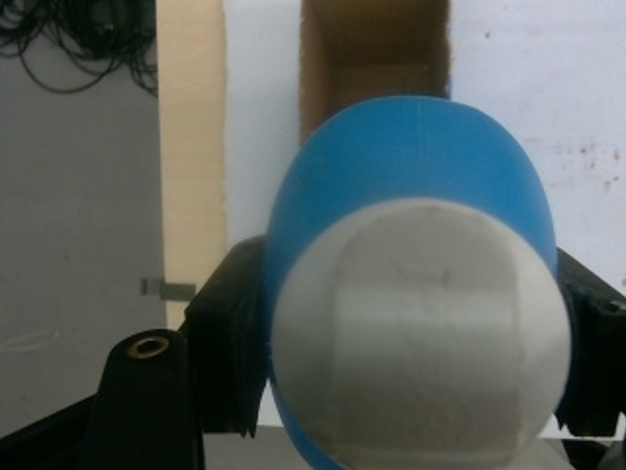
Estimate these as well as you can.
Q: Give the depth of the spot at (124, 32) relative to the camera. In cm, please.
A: About 122.3 cm from the camera.
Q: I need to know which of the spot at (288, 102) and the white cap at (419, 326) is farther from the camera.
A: The spot at (288, 102) sits farther back.
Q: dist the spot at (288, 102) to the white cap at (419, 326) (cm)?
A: Estimated: 43.1 cm.
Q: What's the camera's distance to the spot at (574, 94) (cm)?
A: 39.6 cm or so.
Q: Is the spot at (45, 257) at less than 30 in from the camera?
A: No.
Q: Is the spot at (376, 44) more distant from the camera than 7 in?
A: Yes.
